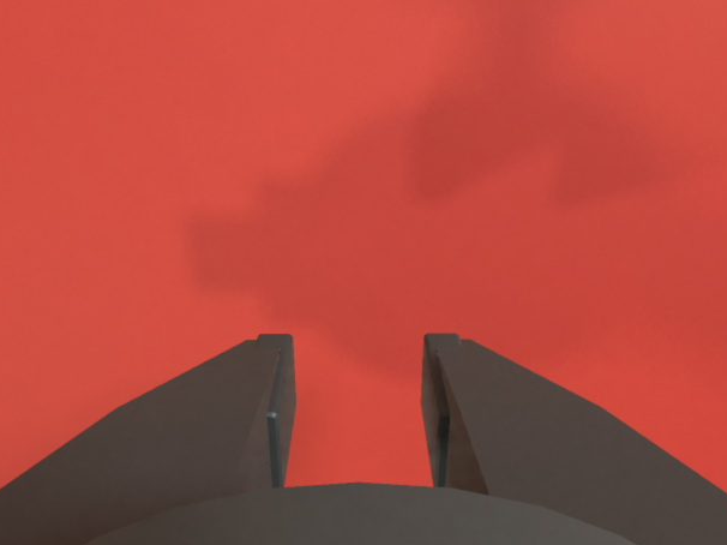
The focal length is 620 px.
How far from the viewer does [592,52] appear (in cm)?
14.2

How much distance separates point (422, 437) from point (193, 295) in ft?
0.27

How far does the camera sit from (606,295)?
16.8 centimetres

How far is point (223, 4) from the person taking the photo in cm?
14.0

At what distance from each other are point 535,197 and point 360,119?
48 millimetres

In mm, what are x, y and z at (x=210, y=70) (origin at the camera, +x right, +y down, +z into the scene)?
(-36, -48, 146)

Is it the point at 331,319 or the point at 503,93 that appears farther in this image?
the point at 331,319

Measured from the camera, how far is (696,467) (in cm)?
19.2

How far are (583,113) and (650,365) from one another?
76mm

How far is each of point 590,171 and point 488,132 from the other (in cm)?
2.7

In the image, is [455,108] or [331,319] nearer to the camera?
[455,108]

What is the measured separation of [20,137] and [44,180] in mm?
12

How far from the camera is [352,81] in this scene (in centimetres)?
14.6

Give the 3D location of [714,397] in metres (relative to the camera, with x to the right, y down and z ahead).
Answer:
(0.102, 0.036, 0.181)

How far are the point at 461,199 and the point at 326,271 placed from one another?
4.1cm

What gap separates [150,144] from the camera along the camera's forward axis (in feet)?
0.51

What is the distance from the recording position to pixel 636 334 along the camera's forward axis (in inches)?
6.81

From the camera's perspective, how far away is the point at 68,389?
0.19m

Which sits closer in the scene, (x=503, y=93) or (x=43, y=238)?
(x=503, y=93)

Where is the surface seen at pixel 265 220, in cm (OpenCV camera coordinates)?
(-2.6, -1.4, 16.2)

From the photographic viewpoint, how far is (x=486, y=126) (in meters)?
0.15
